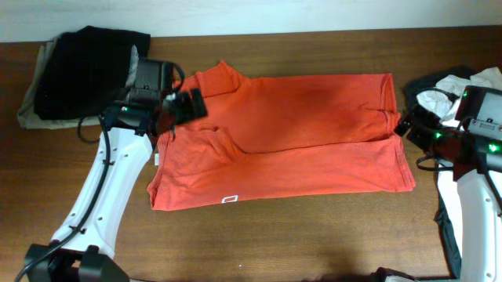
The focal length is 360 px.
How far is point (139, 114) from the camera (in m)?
0.525
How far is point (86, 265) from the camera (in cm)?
39.9
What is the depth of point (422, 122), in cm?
65.8
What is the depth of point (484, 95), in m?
0.530
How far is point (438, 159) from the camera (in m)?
0.670
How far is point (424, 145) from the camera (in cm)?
66.6
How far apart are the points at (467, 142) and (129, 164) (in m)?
0.472
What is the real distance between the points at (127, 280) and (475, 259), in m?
0.439
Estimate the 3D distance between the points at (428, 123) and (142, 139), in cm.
50.4
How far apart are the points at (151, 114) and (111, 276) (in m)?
0.225
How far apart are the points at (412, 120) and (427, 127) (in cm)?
3.0
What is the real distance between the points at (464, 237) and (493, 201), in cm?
5.9
